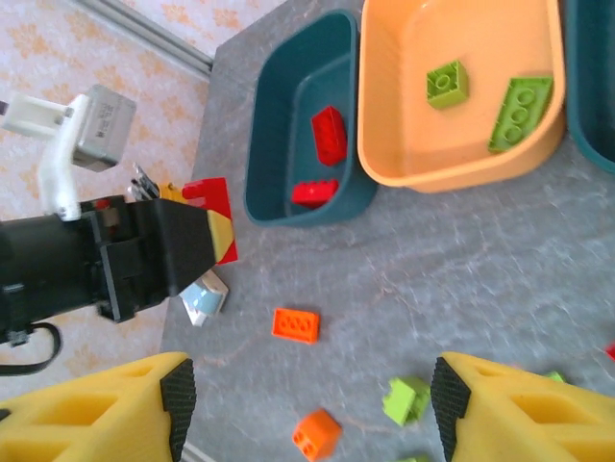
If a bug swapped left and right in a detector, which object would it wrongly call the left one, the one-stud green brick at pixel (447, 82) or the orange brick at pixel (293, 324)? the one-stud green brick
If a crop box centered on the orange brick at pixel (293, 324) were slid until it was centered on the one-stud green brick at pixel (447, 82), would it slide right or left? right
